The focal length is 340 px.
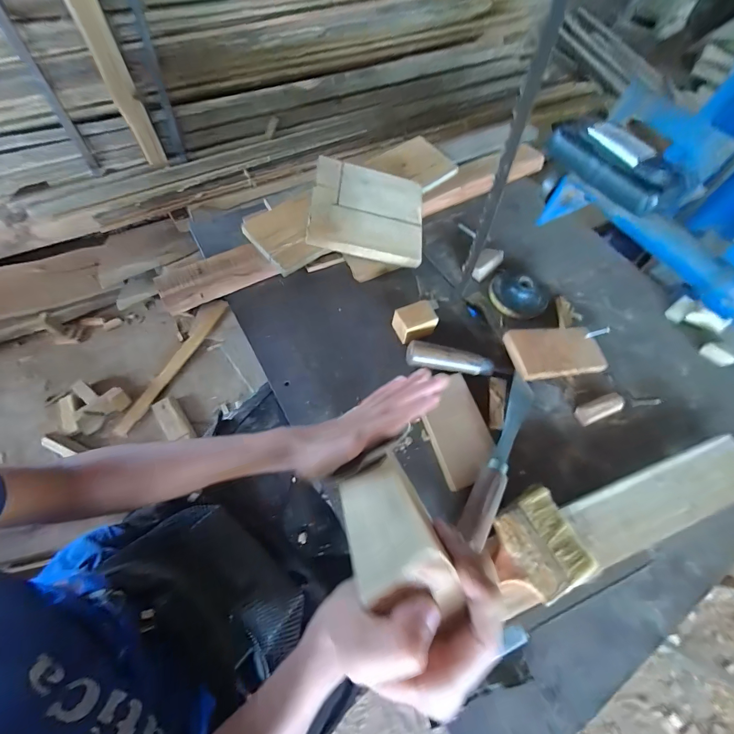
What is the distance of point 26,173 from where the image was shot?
3.795 ft

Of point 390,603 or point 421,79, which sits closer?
point 390,603

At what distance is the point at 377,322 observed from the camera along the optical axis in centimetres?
50.7

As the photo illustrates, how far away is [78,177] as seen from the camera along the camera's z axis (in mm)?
1193

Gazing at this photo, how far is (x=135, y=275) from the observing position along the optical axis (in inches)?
51.26

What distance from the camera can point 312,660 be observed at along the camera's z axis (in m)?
0.196

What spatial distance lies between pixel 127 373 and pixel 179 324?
0.840ft

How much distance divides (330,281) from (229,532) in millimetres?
373

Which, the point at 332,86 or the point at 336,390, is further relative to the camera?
the point at 332,86

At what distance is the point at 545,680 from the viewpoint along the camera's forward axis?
1.069 ft

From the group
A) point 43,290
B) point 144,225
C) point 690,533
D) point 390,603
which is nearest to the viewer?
point 390,603

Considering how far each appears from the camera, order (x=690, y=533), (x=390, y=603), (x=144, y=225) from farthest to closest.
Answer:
1. (x=144, y=225)
2. (x=690, y=533)
3. (x=390, y=603)

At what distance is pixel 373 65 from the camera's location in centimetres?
129.7

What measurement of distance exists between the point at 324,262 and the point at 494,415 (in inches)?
13.61

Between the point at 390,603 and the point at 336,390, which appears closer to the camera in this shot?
the point at 390,603

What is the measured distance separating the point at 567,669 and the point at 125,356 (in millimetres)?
1492

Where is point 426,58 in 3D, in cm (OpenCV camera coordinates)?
(23.2, -120.1, 132.9)

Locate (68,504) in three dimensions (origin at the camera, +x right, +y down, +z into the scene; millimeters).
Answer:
(-247, 114, 282)

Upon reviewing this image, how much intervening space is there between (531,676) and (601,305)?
51.8 centimetres

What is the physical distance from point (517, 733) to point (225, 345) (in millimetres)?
1277

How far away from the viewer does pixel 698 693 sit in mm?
936

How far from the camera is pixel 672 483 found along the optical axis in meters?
0.401

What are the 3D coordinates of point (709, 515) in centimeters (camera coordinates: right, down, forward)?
(39.5, 17.1, 39.3)
